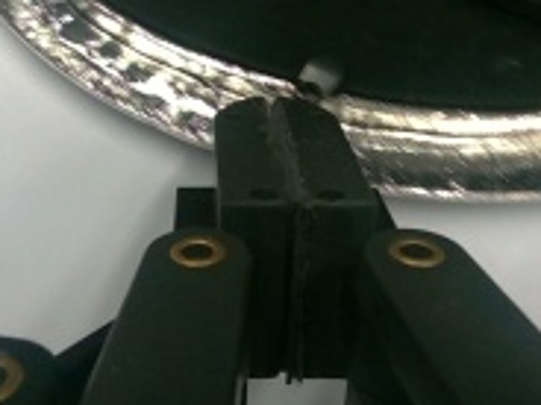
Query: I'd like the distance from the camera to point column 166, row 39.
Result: Approximately 0.112 m
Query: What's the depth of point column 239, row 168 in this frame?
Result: Approximately 0.083 m
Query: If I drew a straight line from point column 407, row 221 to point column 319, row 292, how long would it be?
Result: Approximately 0.028 m
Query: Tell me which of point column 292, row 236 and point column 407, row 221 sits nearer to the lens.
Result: Point column 292, row 236
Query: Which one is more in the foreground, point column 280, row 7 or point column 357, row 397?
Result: Point column 357, row 397
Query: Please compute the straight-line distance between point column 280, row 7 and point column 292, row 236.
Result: Approximately 0.052 m
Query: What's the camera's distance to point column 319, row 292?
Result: Approximately 0.078 m
